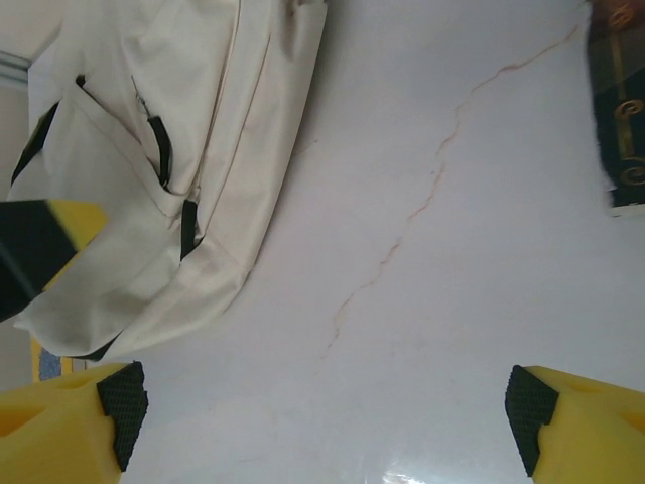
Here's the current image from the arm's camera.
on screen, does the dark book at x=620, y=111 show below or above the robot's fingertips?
In the image, the dark book at x=620, y=111 is above the robot's fingertips.

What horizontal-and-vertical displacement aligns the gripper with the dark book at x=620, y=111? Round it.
Slide 10 cm to the right and 5 cm up.

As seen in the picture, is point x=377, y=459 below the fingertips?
Yep.

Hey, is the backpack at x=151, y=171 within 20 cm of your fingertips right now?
nope

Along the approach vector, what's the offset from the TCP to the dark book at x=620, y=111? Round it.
Estimated 7 cm.

